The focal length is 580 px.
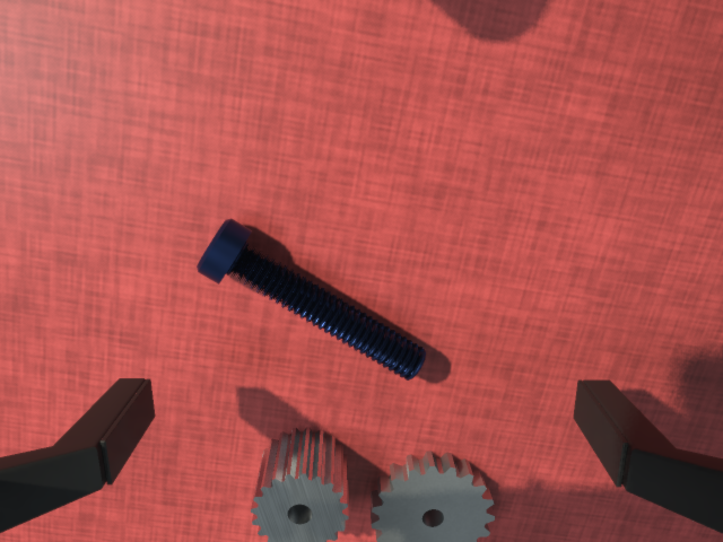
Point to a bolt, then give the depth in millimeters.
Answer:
[308,300], 145 millimeters

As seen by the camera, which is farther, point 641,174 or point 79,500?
point 79,500

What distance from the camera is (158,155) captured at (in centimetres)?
14.3

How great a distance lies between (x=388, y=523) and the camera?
17.2 centimetres

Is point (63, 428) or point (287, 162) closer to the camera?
point (287, 162)

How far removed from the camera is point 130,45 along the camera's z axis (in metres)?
0.14

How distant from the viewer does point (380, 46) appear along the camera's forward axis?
137mm

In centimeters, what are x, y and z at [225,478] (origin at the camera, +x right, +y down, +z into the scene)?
(-4.1, 6.2, 17.4)

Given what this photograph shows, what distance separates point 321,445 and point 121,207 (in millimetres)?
83

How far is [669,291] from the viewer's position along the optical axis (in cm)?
15.9

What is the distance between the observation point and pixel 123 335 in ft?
0.52

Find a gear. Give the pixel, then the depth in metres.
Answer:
[427,491], 0.169 metres

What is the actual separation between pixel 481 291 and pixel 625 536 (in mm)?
98

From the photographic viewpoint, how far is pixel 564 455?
0.17 meters

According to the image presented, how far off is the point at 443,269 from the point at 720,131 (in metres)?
0.08

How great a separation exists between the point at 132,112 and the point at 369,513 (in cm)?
13.2

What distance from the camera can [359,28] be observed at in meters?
0.14

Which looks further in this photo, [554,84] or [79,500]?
[79,500]

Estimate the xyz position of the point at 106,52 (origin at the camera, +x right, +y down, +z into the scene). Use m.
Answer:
(-0.059, -0.051, 0.135)
